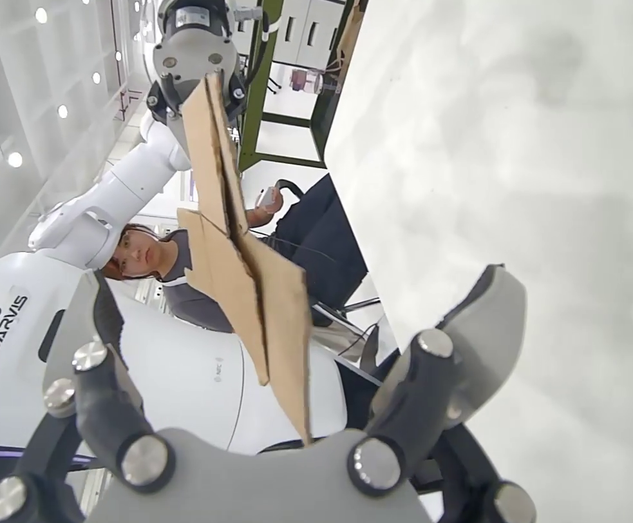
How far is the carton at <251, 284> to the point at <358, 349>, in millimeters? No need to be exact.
1013 mm

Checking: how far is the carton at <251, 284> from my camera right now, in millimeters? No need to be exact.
139 mm

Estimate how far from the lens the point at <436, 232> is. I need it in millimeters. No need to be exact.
380 mm

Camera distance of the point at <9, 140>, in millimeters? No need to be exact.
3658 mm

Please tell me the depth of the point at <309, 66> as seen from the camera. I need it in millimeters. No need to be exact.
1495 mm

